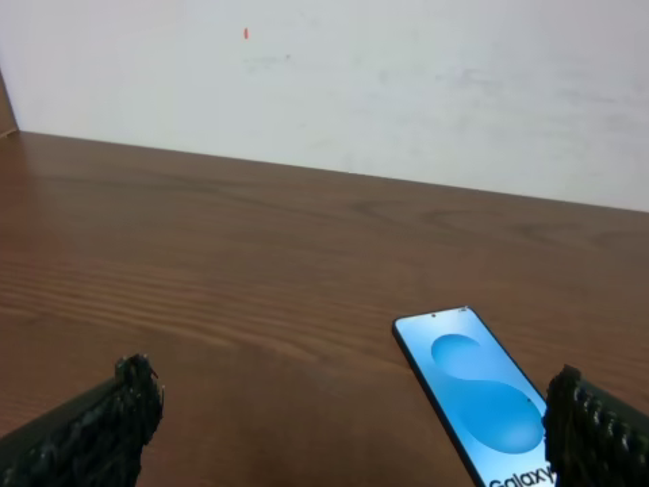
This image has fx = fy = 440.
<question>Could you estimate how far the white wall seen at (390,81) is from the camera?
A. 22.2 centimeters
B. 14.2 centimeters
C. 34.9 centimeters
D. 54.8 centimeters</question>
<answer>D</answer>
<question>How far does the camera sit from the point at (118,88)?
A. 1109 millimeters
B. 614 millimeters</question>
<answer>B</answer>
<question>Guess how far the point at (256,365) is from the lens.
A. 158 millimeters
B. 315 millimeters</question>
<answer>B</answer>
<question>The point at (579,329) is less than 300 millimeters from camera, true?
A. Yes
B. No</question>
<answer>B</answer>
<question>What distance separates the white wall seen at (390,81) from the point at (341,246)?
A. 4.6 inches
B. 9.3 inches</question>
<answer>B</answer>
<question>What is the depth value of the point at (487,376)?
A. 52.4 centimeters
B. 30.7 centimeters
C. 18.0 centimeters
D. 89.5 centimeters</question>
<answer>B</answer>
